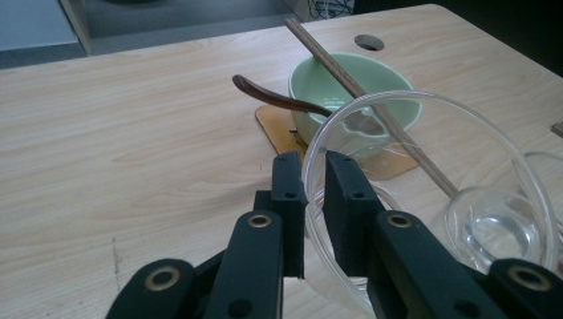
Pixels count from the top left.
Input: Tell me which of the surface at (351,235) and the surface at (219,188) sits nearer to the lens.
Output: the surface at (351,235)
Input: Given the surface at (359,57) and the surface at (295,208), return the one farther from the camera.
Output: the surface at (359,57)
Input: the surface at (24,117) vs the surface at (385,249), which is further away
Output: the surface at (24,117)
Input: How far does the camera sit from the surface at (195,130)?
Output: 307 mm
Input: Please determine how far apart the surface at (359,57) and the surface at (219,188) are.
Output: 196 mm
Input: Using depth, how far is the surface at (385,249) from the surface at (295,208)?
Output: 25 mm
